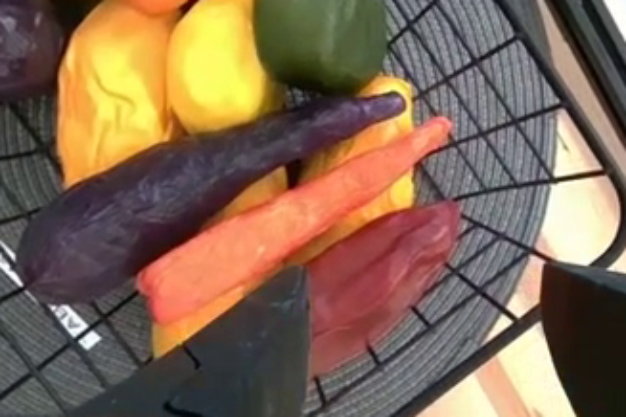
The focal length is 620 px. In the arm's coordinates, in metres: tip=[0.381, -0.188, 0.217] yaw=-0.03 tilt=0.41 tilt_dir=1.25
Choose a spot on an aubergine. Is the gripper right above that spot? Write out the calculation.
Aubergine: pixel (188, 182)
Where the gripper would land: (348, 237)
Offset right in the picture ≈ -0.064 m
Offset up in the picture ≈ 0.022 m
Picture right, in the arm's axes = (cos(yaw), sin(yaw)) = (cos(-0.03), sin(-0.03)) = (1.000, -0.030)
Picture up, in the arm's axes = (-sin(yaw), cos(yaw)) = (0.030, 1.000)
Move = offset right × picture right + offset up × picture up = -0.064 × (1.000, -0.030) + 0.022 × (0.030, 1.000) = (-0.063, 0.024) m
Goal = tip + move = (0.381, -0.188) + (-0.063, 0.024) = (0.318, -0.164) m
Length of the move = √((-0.063)² + 0.024²) = 0.067 m
Lined up (within 0.02 m)? 0.067 ≥ 0.02, so no
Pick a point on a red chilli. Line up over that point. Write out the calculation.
Red chilli: pixel (389, 268)
Where the gripper would land: (348, 237)
Offset right in the picture ≈ 0.016 m
Offset up in the picture ≈ -0.013 m
Picture right, in the arm's axes = (cos(yaw), sin(yaw)) = (cos(-0.03), sin(-0.03)) = (1.000, -0.030)
Picture up, in the arm's axes = (-sin(yaw), cos(yaw)) = (0.030, 1.000)
Move = offset right × picture right + offset up × picture up = 0.016 × (1.000, -0.030) + (-0.013) × (0.030, 1.000) = (0.016, -0.013) m
Goal = tip + move = (0.381, -0.188) + (0.016, -0.013) = (0.397, -0.201) m
Length of the move = √(0.016² + (-0.013)²) = 0.021 m
Lined up already (within 0.02 m)? 0.021 ≥ 0.02, so no
